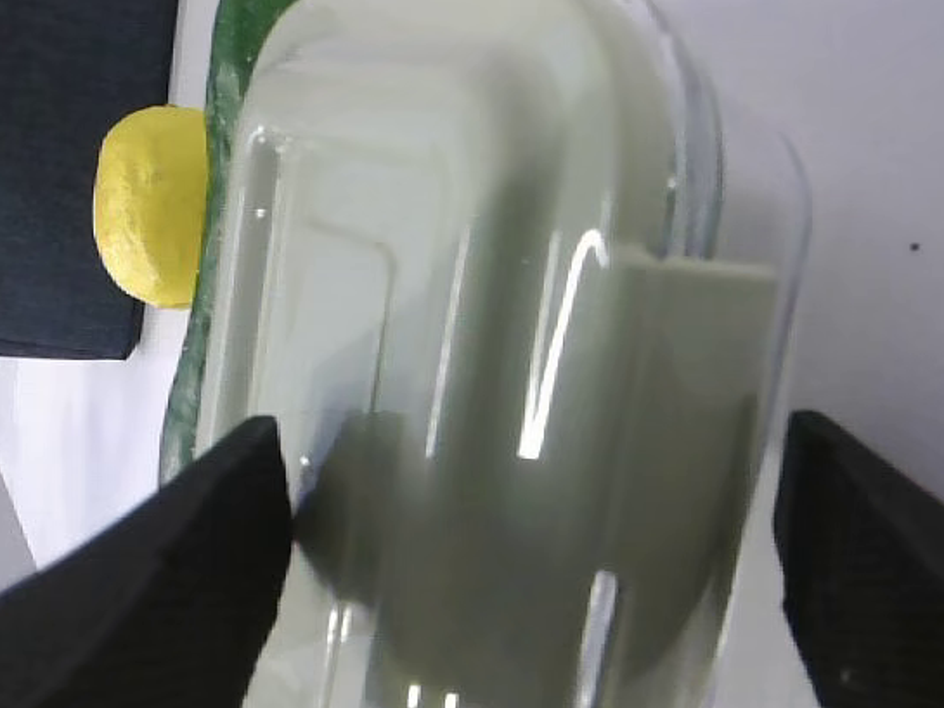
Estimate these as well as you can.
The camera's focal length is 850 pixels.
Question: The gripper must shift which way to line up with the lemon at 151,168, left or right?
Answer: Left

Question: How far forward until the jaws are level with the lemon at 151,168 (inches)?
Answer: 6.5 inches

